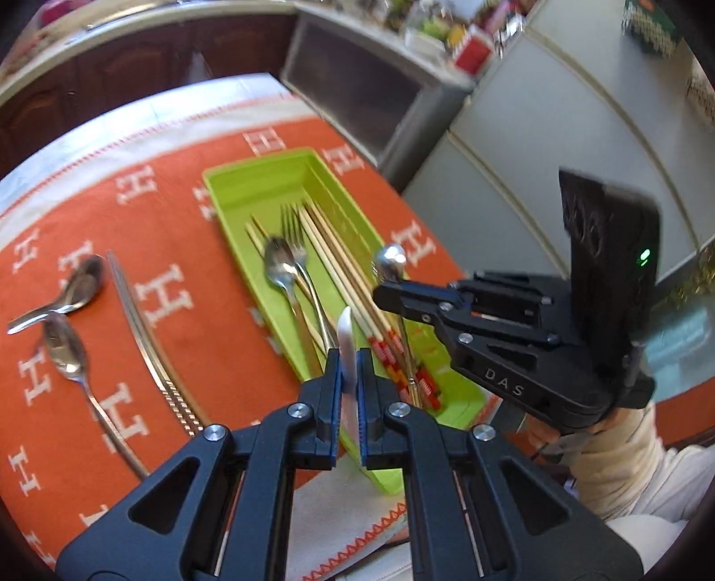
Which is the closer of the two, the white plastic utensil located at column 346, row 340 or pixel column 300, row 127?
the white plastic utensil located at column 346, row 340
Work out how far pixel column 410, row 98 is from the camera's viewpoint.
~56.2 cm
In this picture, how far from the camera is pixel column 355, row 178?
~34.6 cm
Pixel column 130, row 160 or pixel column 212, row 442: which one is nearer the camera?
pixel column 212, row 442
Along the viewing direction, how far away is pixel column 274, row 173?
~26.8 cm
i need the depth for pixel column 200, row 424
~16.8 cm
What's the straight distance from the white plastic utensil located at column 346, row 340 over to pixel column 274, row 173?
~22.3 cm
